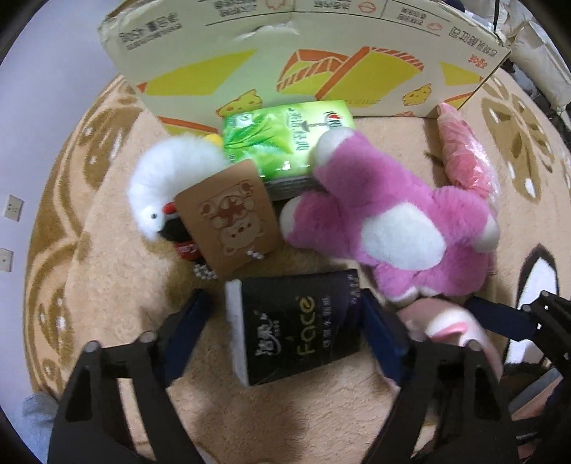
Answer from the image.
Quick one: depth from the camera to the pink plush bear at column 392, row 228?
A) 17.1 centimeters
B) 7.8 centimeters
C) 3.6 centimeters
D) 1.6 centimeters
B
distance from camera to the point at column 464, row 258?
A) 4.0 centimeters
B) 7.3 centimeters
B
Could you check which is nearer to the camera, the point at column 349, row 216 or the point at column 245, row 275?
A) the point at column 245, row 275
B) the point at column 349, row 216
B
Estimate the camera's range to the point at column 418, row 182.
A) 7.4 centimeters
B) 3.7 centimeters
A
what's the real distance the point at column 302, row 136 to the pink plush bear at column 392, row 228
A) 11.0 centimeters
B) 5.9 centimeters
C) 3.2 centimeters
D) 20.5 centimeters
B
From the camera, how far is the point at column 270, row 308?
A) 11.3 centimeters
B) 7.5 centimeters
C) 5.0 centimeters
B
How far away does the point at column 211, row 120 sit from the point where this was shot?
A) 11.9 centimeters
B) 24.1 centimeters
A
